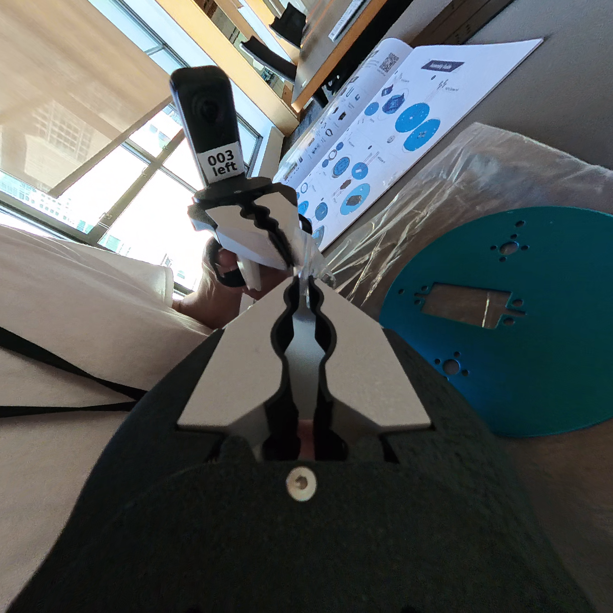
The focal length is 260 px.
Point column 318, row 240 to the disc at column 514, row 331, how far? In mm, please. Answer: 217
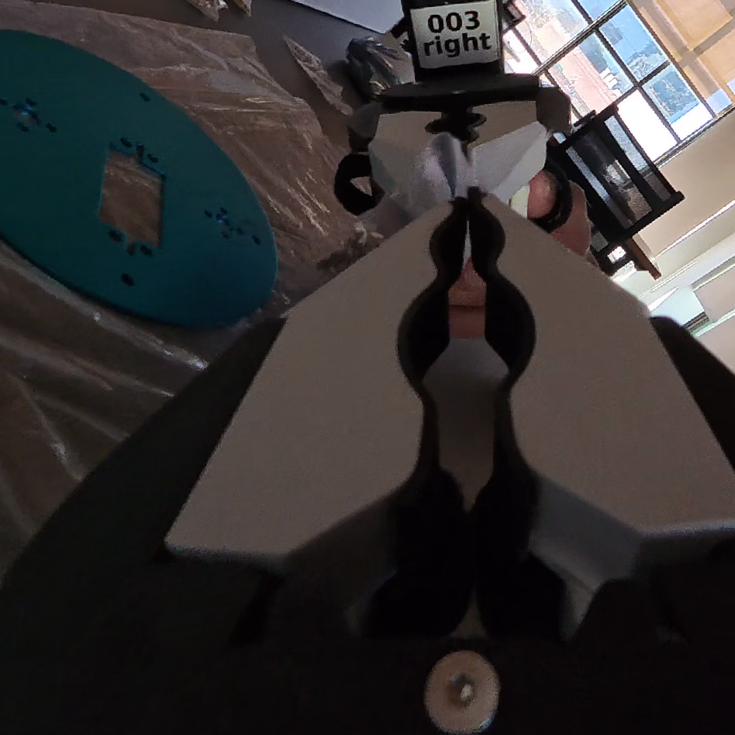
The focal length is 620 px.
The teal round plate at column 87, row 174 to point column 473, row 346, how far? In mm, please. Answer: 229
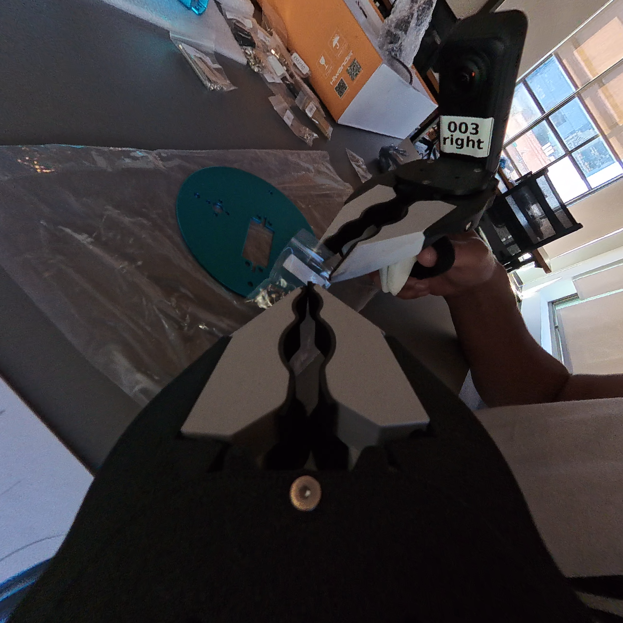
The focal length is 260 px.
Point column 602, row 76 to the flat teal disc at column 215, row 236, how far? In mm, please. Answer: 6821
